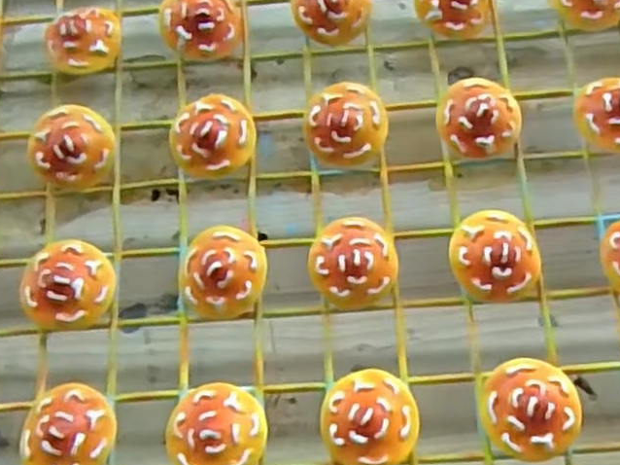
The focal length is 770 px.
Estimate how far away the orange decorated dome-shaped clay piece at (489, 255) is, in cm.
16.9
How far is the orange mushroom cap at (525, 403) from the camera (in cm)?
15.6
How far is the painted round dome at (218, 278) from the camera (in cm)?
17.0
